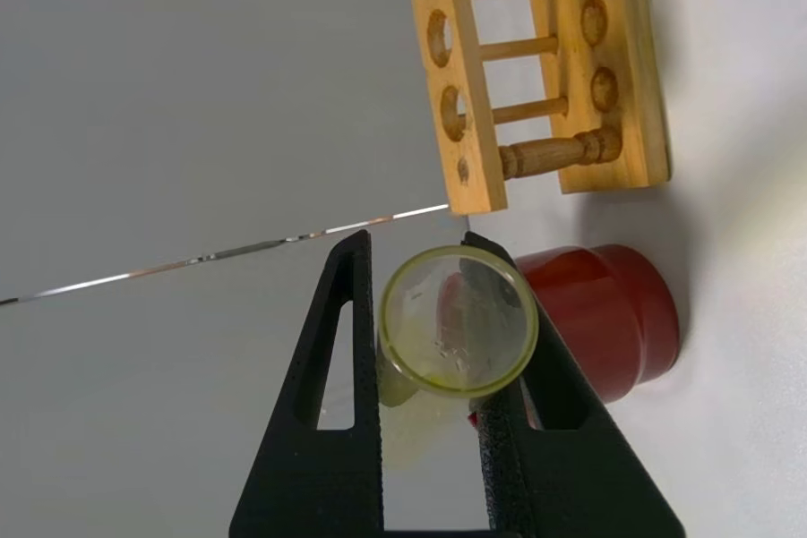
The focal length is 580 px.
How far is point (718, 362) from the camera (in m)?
0.25
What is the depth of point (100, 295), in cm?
39.9
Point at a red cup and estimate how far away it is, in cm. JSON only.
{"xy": [598, 286], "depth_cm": 25.6}
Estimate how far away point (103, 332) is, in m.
0.40
